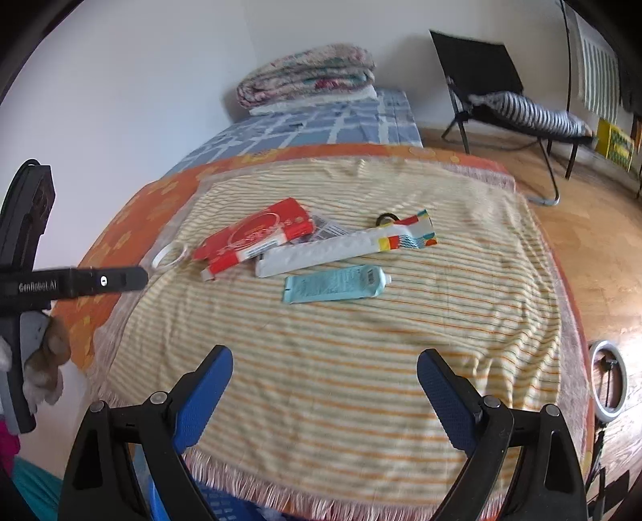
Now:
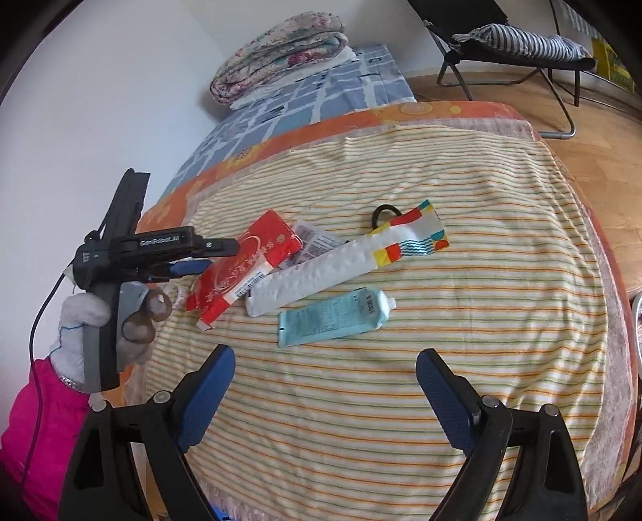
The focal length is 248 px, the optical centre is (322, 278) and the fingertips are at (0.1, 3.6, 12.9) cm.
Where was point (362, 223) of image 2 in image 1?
[368, 223]
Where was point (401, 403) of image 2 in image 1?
[390, 357]
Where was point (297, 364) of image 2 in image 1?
[299, 318]
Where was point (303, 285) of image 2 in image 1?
[315, 255]
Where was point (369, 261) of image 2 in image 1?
[374, 245]
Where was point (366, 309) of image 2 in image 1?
[366, 280]
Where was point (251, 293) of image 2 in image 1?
[263, 256]
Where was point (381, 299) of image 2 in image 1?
[381, 273]
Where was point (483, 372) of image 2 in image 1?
[457, 340]
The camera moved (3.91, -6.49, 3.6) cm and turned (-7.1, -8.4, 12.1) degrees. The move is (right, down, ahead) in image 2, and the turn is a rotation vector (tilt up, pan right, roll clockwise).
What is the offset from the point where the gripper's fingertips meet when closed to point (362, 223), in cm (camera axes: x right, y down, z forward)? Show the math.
In image 1: (368, 223)
Lens distortion: small
Without the rotation = (368, 223) rotated by (7.1, 8.4, -12.1) degrees = (392, 174)
Disparity in y = 174 - 223 = -49 px
Pixels from centre = 174 - 278 = -104 px
Depth = (focal length * move down - pixels from centre * move ahead) / disparity = (248 * (-6.49) - (-104) * 3.6) / (-49) = (-1609.52 - (-374.4)) / (-49) = -1235.12 / (-49) = 25.2 cm
Right of the camera ~ 4.2 cm
Down from the camera ~ -5.8 cm
Offset = (right, down, depth) - fingertips = (4.2, -5.8, 25.2) - (0.1, 3.6, 12.9) = (4.1, -9.4, 12.3) cm
Is that point where the fingertips would close? no
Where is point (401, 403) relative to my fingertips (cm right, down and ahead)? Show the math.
In image 1: (390, 357)
Lens distortion: too large to triangulate
Depth ~ 15.7 cm
Right of the camera ~ 5.7 cm
Down from the camera ~ 9.1 cm
Offset = (right, down, depth) - fingertips = (5.7, 9.1, 15.7) - (0.1, 3.6, 12.9) = (5.6, 5.5, 2.8) cm
Is that point where the fingertips would close? no
